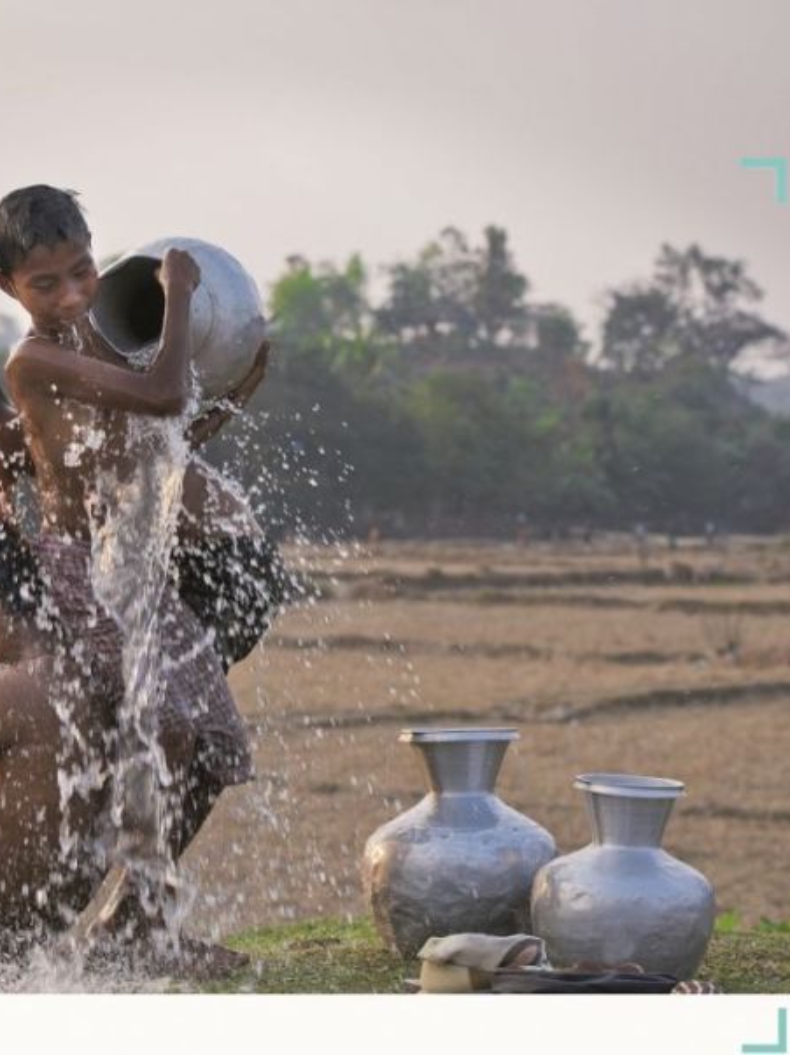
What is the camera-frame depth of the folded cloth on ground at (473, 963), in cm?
338.5
